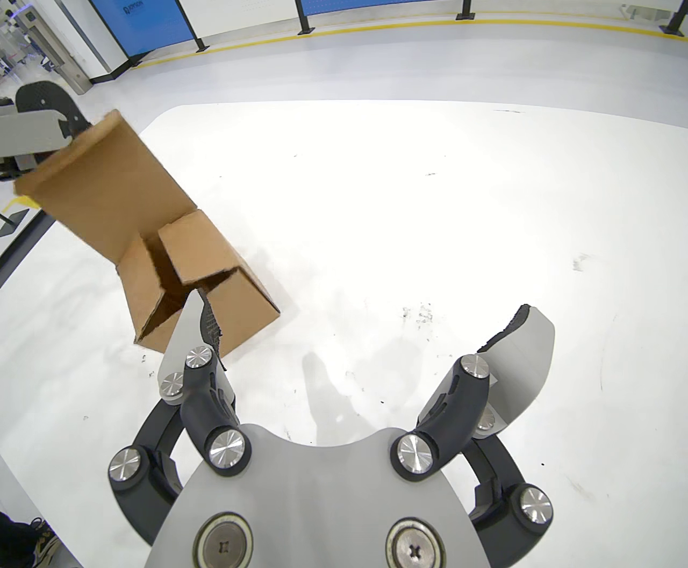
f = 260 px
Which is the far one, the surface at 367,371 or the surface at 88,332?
the surface at 88,332
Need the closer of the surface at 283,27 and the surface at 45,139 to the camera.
the surface at 45,139
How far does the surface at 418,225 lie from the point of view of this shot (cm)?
24.8 cm
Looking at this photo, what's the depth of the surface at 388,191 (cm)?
27.8 cm
